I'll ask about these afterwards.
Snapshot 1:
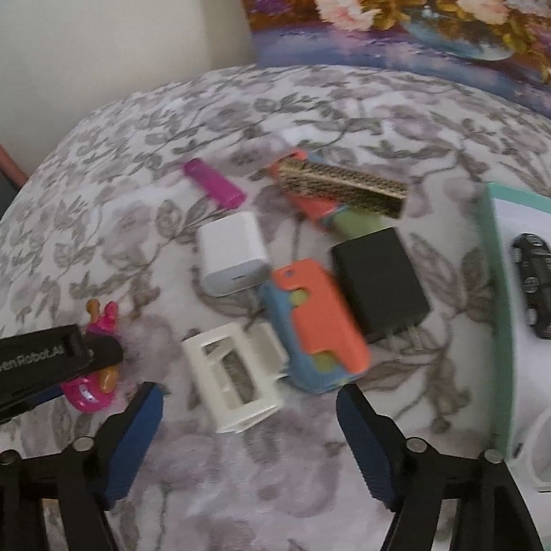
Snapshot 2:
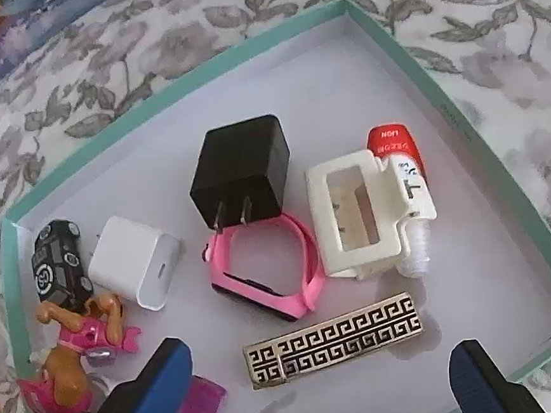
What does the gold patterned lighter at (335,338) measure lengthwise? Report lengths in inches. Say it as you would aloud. Three inches.
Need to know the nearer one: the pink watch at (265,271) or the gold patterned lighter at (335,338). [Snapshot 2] The gold patterned lighter.
